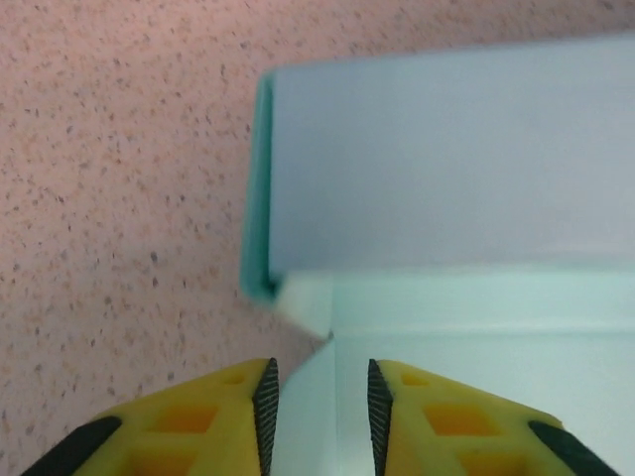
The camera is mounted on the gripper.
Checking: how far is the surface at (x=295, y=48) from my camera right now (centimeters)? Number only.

19.9

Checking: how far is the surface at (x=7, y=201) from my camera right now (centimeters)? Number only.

19.2

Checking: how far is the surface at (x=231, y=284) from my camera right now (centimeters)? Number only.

16.3

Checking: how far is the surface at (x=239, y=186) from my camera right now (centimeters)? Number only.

17.7

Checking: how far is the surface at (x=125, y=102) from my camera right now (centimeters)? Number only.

20.2

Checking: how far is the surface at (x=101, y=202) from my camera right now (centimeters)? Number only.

18.4

